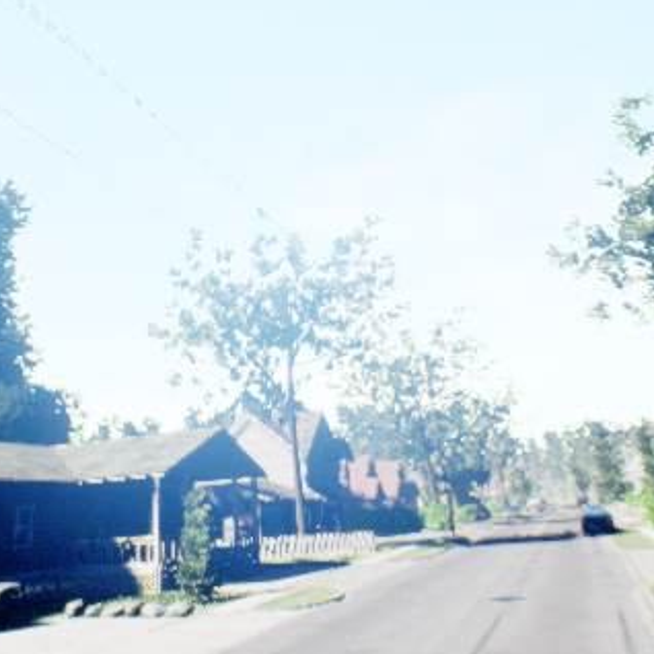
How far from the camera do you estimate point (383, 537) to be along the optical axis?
6153 cm

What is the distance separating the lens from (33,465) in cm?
2981

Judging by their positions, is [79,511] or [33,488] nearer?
[33,488]

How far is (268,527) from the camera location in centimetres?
5179

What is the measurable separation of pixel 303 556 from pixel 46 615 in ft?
68.1

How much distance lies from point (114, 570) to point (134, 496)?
22.7ft

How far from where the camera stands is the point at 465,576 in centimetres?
2723

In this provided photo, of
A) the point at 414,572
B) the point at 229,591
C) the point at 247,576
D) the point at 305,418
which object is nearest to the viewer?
the point at 229,591

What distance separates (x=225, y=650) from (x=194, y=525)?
9.53 metres

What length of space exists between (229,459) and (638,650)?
2466 centimetres

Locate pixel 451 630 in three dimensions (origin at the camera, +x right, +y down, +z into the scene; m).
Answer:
(2.63, 6.59, 16.66)

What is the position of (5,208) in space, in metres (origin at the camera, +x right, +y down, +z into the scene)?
(-23.65, -8.60, 45.19)

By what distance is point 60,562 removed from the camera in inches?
1181

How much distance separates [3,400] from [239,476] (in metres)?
41.1

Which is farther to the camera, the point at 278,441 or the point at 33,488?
the point at 278,441

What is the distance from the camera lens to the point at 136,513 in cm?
3588

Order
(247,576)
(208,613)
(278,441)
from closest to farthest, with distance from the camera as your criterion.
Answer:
(208,613), (247,576), (278,441)

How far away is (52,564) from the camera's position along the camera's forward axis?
1161 inches

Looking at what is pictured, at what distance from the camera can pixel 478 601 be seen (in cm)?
2082

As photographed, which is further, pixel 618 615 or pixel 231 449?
pixel 231 449

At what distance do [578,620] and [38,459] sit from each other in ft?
79.8

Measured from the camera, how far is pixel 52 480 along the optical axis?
2817cm

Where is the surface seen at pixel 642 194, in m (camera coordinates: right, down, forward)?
(14.97, -6.62, 32.68)
